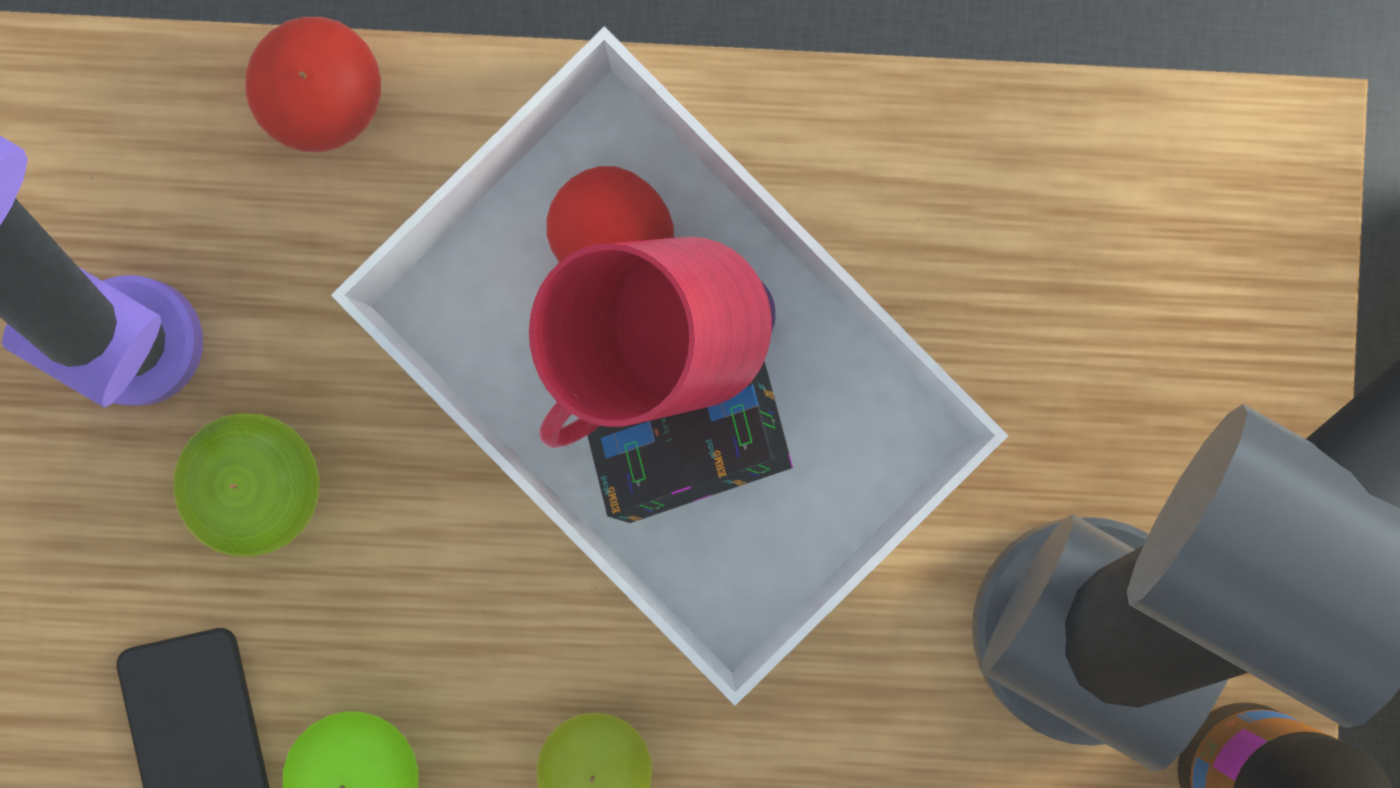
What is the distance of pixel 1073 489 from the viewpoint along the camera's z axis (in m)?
1.51

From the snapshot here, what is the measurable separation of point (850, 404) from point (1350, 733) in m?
0.80

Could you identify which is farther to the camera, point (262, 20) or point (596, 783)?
point (262, 20)

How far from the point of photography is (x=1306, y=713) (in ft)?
4.94

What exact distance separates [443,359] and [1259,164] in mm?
475

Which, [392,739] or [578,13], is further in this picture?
[578,13]

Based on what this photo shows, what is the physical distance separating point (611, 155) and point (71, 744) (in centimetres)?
45.1

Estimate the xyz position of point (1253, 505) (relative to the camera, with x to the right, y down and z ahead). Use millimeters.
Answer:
(221, 44, 1063)

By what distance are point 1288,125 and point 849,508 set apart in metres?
0.33

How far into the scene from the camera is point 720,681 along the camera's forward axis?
138.6cm

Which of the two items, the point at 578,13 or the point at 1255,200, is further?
the point at 578,13

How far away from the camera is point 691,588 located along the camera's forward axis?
1504mm

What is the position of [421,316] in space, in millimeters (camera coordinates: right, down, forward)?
(-157, -44, 1506)

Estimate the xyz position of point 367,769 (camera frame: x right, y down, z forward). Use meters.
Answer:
(-0.180, 0.203, 1.439)

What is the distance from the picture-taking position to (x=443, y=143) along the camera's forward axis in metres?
1.51

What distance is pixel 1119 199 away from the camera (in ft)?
4.96

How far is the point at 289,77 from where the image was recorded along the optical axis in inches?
56.79

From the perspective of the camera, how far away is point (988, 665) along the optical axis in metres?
1.39

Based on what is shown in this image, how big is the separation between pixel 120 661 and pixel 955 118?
562mm

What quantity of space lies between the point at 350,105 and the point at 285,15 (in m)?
0.71

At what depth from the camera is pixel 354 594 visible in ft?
4.94
